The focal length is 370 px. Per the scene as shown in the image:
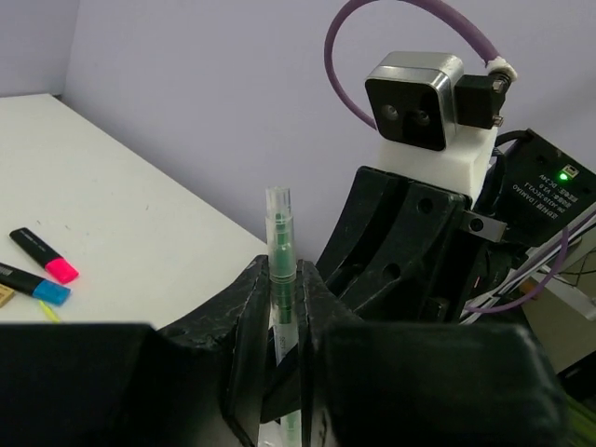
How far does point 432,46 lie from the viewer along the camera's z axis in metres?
0.586

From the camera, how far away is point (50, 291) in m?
0.451

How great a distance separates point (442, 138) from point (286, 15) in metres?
0.569

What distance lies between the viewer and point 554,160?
0.199 meters

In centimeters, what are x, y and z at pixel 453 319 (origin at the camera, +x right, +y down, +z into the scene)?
(7.7, 4.6, 18.1)

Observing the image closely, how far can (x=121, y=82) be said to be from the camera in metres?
0.768

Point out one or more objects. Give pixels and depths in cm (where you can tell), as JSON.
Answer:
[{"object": "clear cap", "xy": [279, 214]}, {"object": "pink highlighter", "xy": [42, 256], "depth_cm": 48.2}]

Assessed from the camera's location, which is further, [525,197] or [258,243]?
[258,243]

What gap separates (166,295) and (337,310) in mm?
511

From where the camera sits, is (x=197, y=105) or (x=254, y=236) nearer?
(x=197, y=105)

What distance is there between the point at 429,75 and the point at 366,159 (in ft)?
1.778

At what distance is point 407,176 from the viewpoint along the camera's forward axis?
0.612 ft

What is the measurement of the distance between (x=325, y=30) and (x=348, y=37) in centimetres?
4.3

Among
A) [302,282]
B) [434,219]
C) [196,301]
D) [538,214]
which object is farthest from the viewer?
[196,301]

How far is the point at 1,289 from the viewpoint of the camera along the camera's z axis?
42.6 cm

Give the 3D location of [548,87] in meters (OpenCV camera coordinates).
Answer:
(0.387, -0.216, 0.558)

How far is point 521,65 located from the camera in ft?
1.829

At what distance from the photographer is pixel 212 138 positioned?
76.3 centimetres
